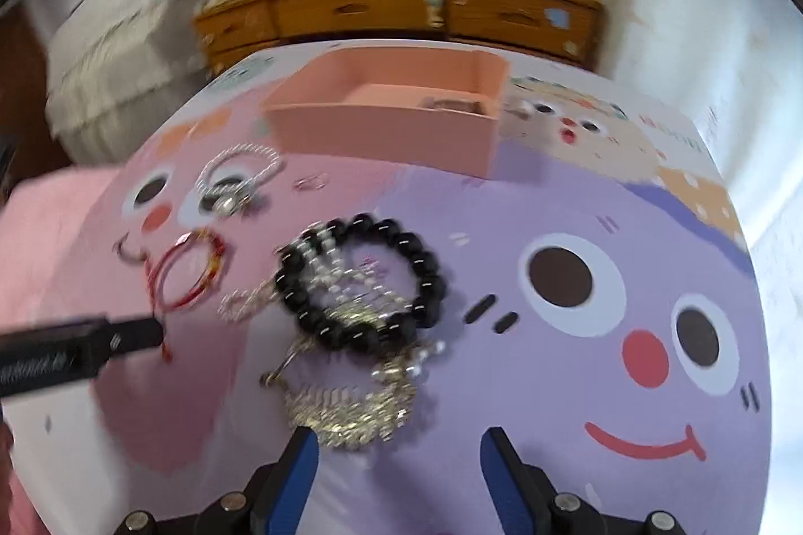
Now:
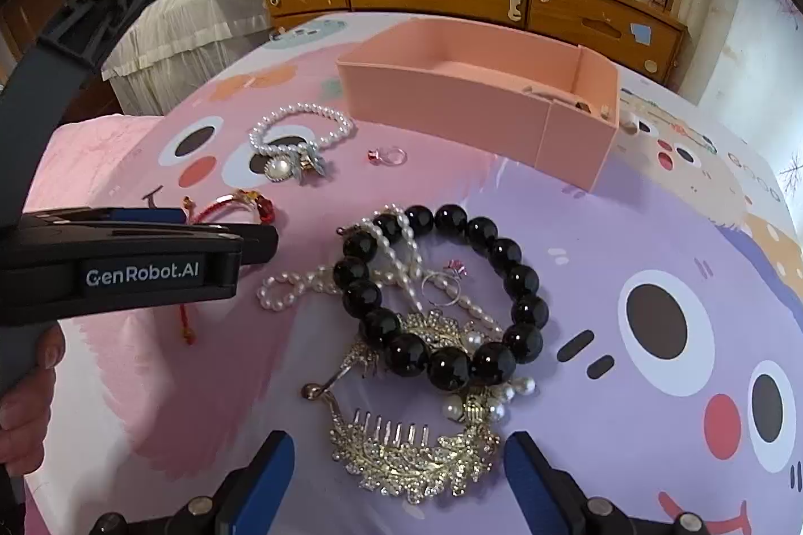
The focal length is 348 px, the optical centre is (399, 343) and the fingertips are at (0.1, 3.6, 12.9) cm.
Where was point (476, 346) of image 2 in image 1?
[384, 319]
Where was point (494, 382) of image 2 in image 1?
[402, 345]
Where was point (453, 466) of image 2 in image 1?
[380, 416]
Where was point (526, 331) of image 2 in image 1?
[427, 302]
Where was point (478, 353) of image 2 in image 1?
[386, 324]
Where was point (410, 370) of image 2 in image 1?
[335, 344]
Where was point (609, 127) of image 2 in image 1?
[493, 122]
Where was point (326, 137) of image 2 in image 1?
[260, 174]
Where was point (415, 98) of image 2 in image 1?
[329, 128]
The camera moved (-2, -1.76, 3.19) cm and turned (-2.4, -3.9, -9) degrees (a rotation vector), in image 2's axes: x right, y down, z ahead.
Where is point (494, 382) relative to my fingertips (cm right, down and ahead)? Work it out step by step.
Match in image 1: (402, 345)
Lens distortion: small
Without the rotation = (402, 345) rotated by (2.4, 3.9, 9) degrees = (426, 333)
Shift in x = 426 - 494 = -68 px
Pixels from centre = 426 - 399 = 27 px
Depth = (focal length * move right - pixels from centre * move ahead) / shift = (348 * (-2) - 27 * 3.19) / (-68) = (-696 - 86.13) / (-68) = -782.13 / (-68) = 11.5 cm
Right of the camera = (x - centre x) * depth / focal length = (494 - 399) * 11.5 / 348 = 3.1 cm
Down from the camera = (y - centre y) * depth / focal length = (382 - 343) * 11.5 / 348 = 1.3 cm
From the fingertips = (right, down, depth) - fingertips = (3.1, 1.3, 11.5) - (0.1, 3.6, 12.9) = (3.0, -2.3, -1.4) cm
If I closed now, would that point be between the fingertips? no
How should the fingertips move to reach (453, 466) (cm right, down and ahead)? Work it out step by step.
Match in image 1: (380, 416)
Lens distortion: too large to triangulate
Estimated depth ≈ 11.3 cm
Right of the camera ≈ 1.8 cm
Down from the camera ≈ 4.2 cm
From the fingertips = (right, down, depth) - fingertips = (1.8, 4.2, 11.3) - (0.1, 3.6, 12.9) = (1.7, 0.6, -1.6) cm
If I closed now, would that point be between the fingertips? yes
